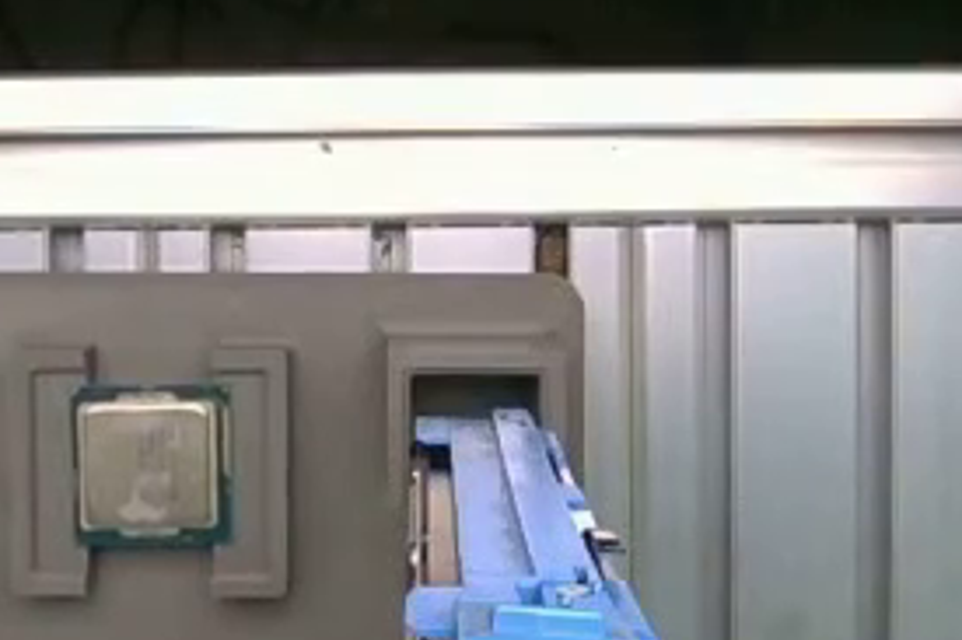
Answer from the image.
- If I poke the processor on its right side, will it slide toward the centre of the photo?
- No
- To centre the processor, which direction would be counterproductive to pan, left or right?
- Right
